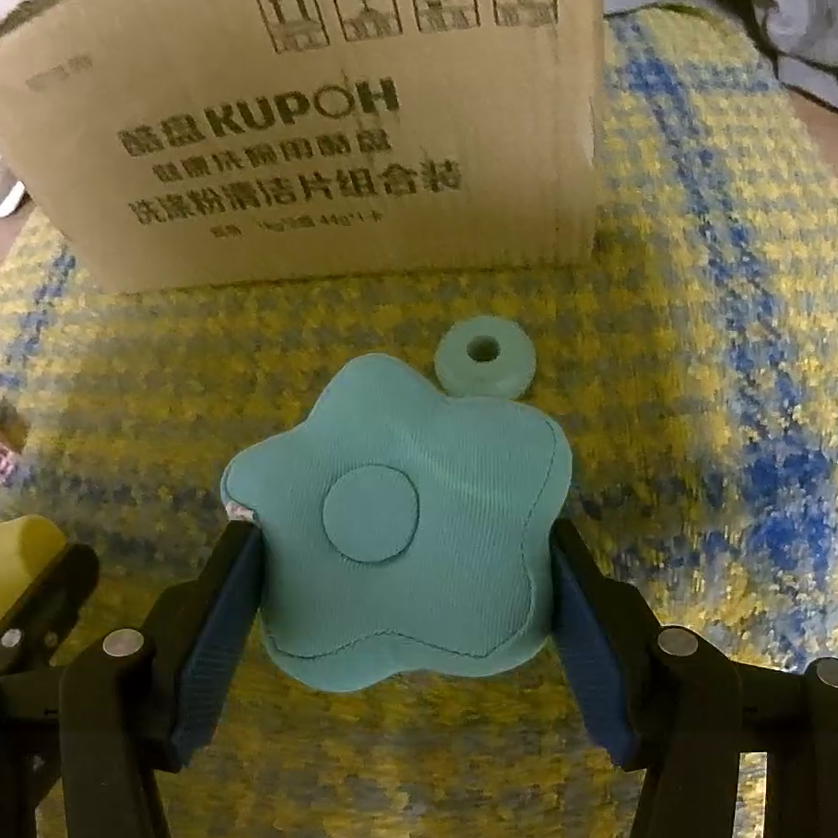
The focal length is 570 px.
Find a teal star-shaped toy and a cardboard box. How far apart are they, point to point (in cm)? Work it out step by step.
Teal star-shaped toy: pixel (407, 510), depth: about 11.1 cm
Cardboard box: pixel (284, 81), depth: about 15.3 cm
Gap in the image plane: about 12.2 cm
Depth gap = 15.3 - 11.1 = 4.2 cm
Straight-line distance = sqrt(gap in the image plane^2 + depth gap^2) = sqrt(12.2^2 + 4.2^2) = 12.9 cm
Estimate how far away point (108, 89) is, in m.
0.15
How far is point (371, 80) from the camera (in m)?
0.15
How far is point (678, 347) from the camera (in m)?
0.19
